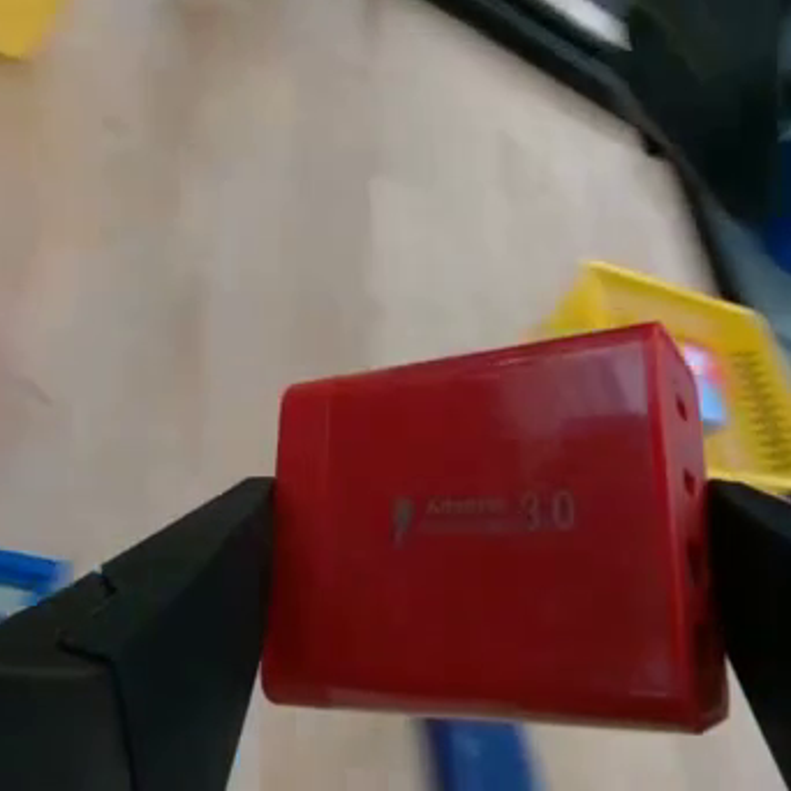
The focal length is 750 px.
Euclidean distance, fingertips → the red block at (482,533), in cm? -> About 1.9 centimeters.
